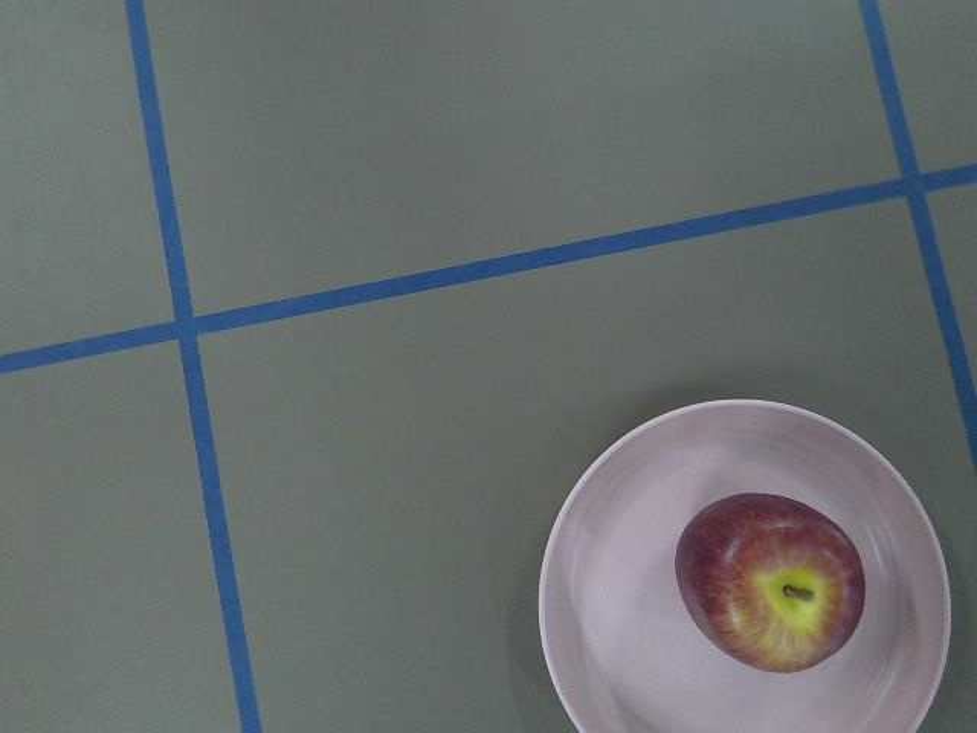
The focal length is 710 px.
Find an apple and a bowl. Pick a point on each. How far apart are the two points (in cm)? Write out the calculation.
Apple: at (768, 571), depth ≈ 29.9 cm
Bowl: at (632, 665), depth ≈ 36.3 cm
Difference across the image ≈ 7.9 cm
Depth difference = 36.3 − 29.9 = 6.4 cm
Distance = √(difference across the image² + depth difference²) = √(7.9² + 6.4²) = 10.2 cm
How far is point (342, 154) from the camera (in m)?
0.392
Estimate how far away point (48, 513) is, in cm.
37.9
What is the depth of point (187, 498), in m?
0.379
